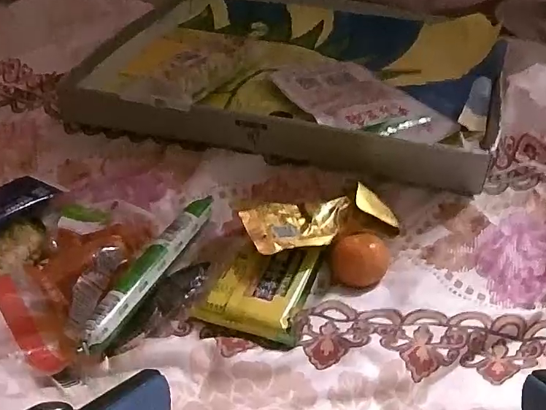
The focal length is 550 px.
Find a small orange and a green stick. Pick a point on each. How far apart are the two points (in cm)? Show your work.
Small orange: at (360, 258), depth ≈ 31.8 cm
Green stick: at (153, 262), depth ≈ 29.5 cm
Difference in the image plane ≈ 11.7 cm
Depth difference = 31.8 - 29.5 = 2.3 cm
Straight-line distance = sqrt(difference in the image plane^2 + depth difference^2) = sqrt(11.7^2 + 2.3^2) = 11.9 cm
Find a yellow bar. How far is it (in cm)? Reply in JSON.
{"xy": [266, 288], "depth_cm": 30.5}
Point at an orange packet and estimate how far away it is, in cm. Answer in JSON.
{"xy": [62, 284], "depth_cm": 27.6}
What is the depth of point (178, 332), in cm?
28.3
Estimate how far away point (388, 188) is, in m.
0.384
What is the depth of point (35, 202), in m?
0.326
